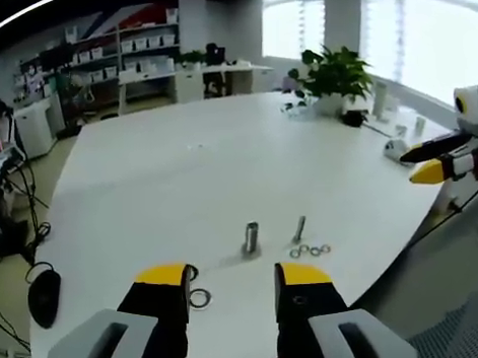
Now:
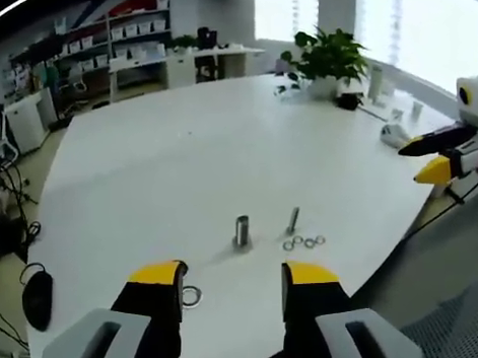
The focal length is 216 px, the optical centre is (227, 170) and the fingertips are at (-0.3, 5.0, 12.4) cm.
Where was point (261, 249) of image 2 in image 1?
[268, 256]
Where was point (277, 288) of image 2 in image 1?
[271, 289]
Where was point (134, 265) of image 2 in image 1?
[142, 266]
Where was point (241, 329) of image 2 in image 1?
[247, 331]
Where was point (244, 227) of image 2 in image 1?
[254, 234]
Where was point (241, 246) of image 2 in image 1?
[249, 253]
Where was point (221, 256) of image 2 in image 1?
[230, 261]
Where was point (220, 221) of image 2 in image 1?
[228, 229]
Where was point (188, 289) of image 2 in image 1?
[198, 292]
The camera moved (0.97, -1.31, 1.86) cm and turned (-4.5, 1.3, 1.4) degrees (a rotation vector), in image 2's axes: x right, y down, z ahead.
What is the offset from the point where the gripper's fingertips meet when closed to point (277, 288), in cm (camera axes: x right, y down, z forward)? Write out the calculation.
Same point in image 1: (271, 289)
Lens distortion: too large to triangulate
Estimated depth ≈ 27.0 cm
Right of the camera ≈ 7.1 cm
Down from the camera ≈ 16.9 cm
Offset = (right, down, depth) - fingertips = (7.1, 16.9, 27.0) - (-0.3, 5.0, 12.4) = (7.4, 11.9, 14.6) cm
Between the fingers? no
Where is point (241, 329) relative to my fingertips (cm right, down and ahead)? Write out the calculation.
Same point in image 1: (247, 331)
Lens distortion: large, but it mostly cancels out here
Without the rotation = (247, 331) rotated by (4.5, -1.3, -1.4) degrees = (245, 305)
Shift in y = 305 - 329 = -24 px
Pixels from centre = 305 - 170 = 135 px
Depth = (focal length × move down - pixels from centre × move ahead) / shift = (216 × (-1.31) - 135 × 1.86) / (-24) = (-282.96 - 251.1) / (-24) = -534.06 / (-24) = 22.3 cm
Right of the camera ≈ 1.7 cm
Down from the camera ≈ 20.5 cm
Offset = (right, down, depth) - fingertips = (1.7, 20.5, 22.3) - (-0.3, 5.0, 12.4) = (2.0, 15.5, 9.9) cm
Between the fingers? no
